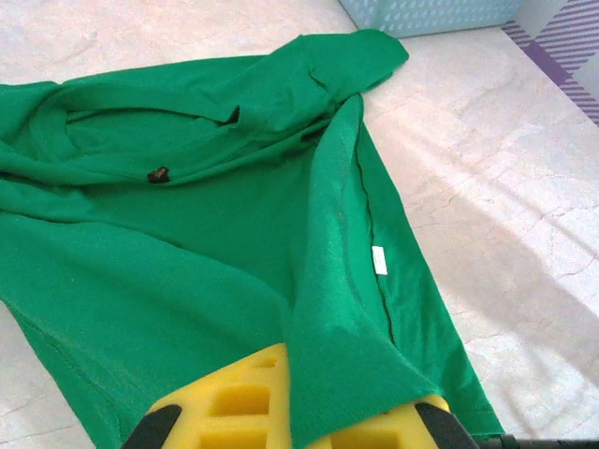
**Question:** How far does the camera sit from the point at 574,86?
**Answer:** 58.2 cm.

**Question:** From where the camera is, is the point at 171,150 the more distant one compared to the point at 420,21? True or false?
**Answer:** False.

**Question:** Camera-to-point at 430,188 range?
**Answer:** 39.7 cm.

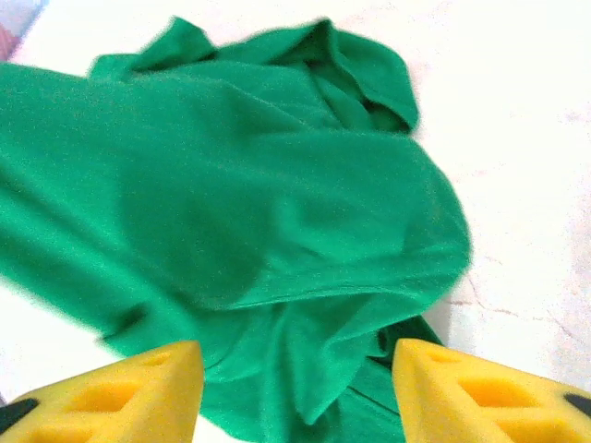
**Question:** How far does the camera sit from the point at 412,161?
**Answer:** 12.3 cm.

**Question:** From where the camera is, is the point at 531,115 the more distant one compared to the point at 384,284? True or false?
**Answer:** True.

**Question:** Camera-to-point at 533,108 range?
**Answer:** 22.3 cm.

